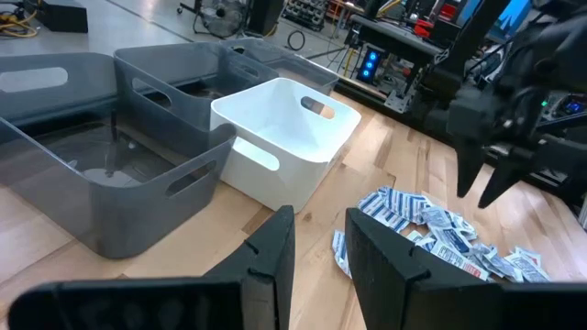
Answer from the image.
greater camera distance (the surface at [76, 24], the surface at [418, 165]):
the surface at [76, 24]
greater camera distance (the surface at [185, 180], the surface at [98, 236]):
the surface at [185, 180]
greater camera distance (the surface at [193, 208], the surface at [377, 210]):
the surface at [377, 210]
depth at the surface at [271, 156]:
30 centimetres
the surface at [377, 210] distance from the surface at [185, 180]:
25 centimetres
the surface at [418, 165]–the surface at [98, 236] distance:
53 centimetres
